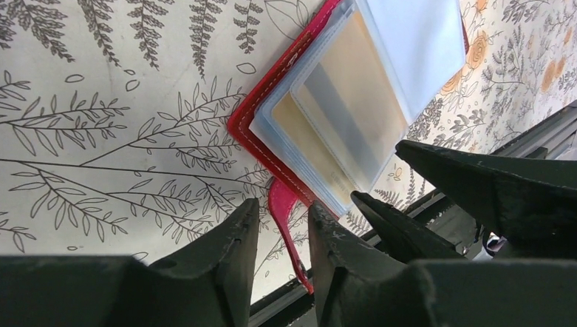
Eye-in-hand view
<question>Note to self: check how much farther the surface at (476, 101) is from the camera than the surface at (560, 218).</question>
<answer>about 15.6 centimeters</answer>
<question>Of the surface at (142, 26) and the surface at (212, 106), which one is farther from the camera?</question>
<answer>the surface at (212, 106)</answer>
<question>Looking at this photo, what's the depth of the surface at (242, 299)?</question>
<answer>about 9.6 centimeters</answer>
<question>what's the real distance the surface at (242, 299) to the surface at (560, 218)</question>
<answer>about 13.3 centimeters</answer>
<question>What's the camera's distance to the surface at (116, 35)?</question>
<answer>about 10.1 centimeters</answer>
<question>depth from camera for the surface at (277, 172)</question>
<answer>about 15.7 centimeters</answer>
